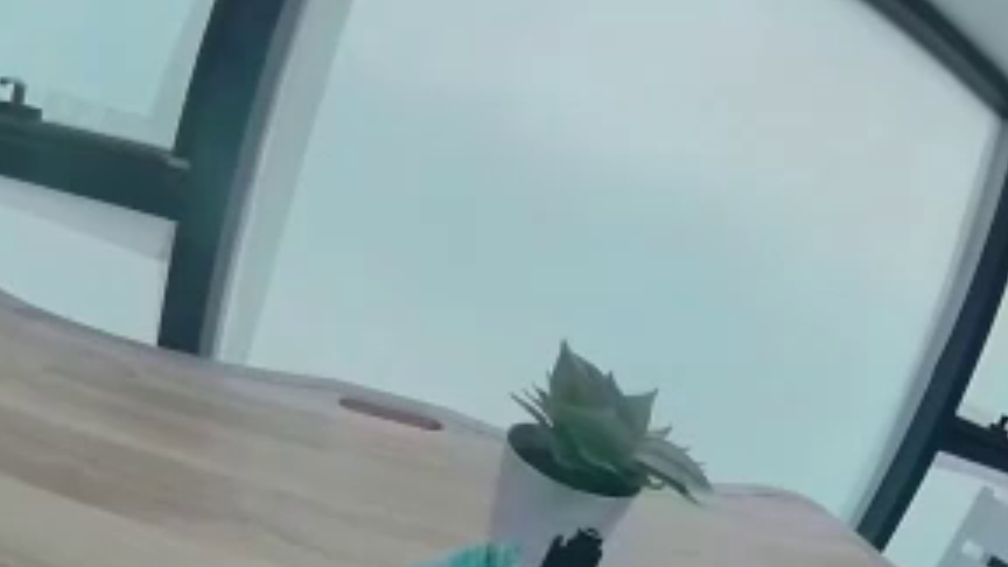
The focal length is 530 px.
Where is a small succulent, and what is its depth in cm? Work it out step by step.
Position in the image: (596, 442)
Edge pixels: (522, 392), (701, 488)
Span in the image = √((701 - 522)² + (488 - 392)²) = 203 px
Actual span ≈ 14.6 cm
Distance = focal length × actual span / span in the image = 530 × 14.6 / 203 = 38.1 cm
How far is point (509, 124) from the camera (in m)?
0.875
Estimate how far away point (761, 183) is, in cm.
95.6
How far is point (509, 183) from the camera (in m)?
0.904
